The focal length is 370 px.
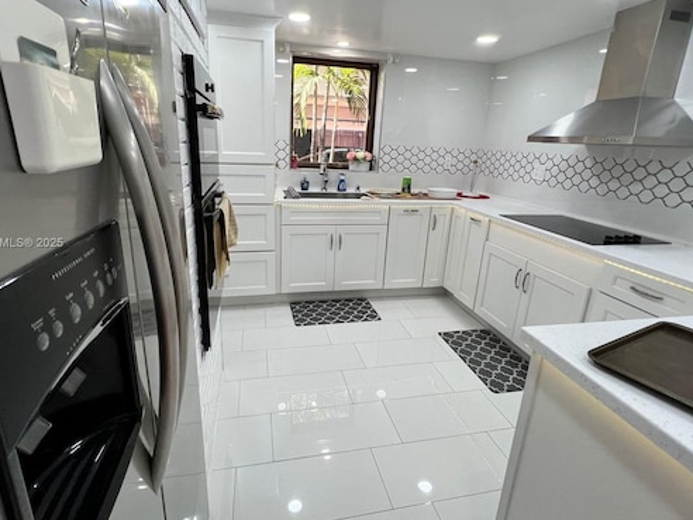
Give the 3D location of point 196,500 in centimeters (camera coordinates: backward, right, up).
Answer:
(-103, -42, -66)

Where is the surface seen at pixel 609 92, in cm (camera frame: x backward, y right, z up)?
(-227, 160, 103)

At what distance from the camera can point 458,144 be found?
146 inches

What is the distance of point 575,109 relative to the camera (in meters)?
2.72

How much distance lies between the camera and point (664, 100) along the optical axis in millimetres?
2078

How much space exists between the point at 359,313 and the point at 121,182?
8.67 feet

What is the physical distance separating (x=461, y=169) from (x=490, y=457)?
9.13 ft

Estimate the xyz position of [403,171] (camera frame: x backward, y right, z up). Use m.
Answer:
(-3.66, 0.56, 0.90)

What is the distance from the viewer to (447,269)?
331cm

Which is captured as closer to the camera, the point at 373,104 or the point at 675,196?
the point at 675,196

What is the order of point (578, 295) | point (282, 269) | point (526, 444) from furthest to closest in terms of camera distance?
point (282, 269) > point (578, 295) > point (526, 444)

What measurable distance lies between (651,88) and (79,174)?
2.77m

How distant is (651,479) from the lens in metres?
0.80

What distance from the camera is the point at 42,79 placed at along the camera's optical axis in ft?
0.96

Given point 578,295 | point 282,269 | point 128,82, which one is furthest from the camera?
point 282,269

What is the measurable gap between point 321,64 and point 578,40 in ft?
6.64

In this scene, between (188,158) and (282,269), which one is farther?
(282,269)

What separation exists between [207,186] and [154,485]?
3.78 feet

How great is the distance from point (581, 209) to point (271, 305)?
2507 millimetres

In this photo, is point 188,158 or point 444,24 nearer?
point 188,158

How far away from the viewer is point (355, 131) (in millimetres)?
3592

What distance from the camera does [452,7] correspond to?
2.19 metres

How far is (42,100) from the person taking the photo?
296 millimetres
